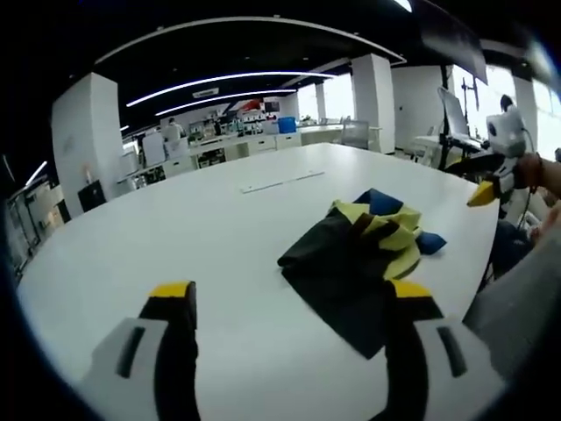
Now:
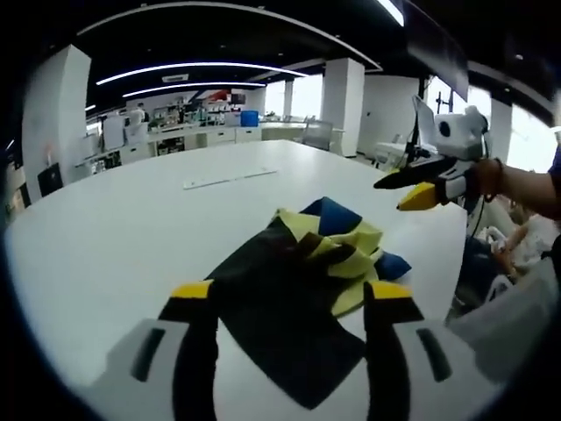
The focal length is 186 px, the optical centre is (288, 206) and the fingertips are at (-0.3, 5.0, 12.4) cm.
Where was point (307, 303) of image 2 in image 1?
[363, 271]
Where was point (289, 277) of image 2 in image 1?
[349, 252]
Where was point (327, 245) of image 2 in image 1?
[377, 221]
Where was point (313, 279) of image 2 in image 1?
[367, 252]
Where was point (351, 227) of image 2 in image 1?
[395, 210]
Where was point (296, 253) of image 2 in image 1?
[353, 231]
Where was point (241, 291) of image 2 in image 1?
[311, 266]
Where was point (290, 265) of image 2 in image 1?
[348, 242]
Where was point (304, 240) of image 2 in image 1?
[358, 221]
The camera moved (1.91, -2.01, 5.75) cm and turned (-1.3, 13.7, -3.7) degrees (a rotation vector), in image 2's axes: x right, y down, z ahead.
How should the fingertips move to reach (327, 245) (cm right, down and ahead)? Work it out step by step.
Same point in image 1: (377, 221)
Lens distortion: small
Corrected for the turn = (377, 221) rotated by (1.3, -13.7, 3.7) degrees = (326, 220)
Disparity in y = 220 - 245 = -25 px
Pixels from centre = 220 - 206 = 14 px
Depth = (focal length · move down - pixels from centre · move ahead) / disparity = (186 · (-2.01) - 14 · 5.75) / (-25) = (-373.86 - 80.5) / (-25) = -454.36 / (-25) = 18.2 cm
Right of the camera = (x - centre x) · depth / focal length = (327 - 288) · 18.2 / 186 = 3.8 cm
Down from the camera = (y - centre y) · depth / focal length = (245 - 206) · 18.2 / 186 = 3.8 cm
From the fingertips = (right, down, depth) - fingertips = (3.8, 3.8, 18.2) - (-0.3, 5.0, 12.4) = (4.1, -1.2, 5.8) cm
Between the fingers? no
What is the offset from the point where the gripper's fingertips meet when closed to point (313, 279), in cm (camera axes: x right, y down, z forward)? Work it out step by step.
Same point in image 1: (367, 252)
Lens distortion: small
Corrected for the turn = (367, 252) rotated by (1.3, -13.7, 3.7) degrees = (316, 248)
Disparity in y = 248 - 279 = -31 px
Pixels from centre = 248 - 206 = 42 px
Depth = (focal length · move down - pixels from centre · move ahead) / disparity = (186 · (-2.01) - 42 · 5.75) / (-31) = (-373.86 - 241.5) / (-31) = -615.36 / (-31) = 19.9 cm
Right of the camera ≈ 2.8 cm
Down from the camera ≈ 8.3 cm
From the fingertips = (right, down, depth) - fingertips = (2.8, 8.3, 19.9) - (-0.3, 5.0, 12.4) = (3.1, 3.3, 7.5) cm
Between the fingers? no
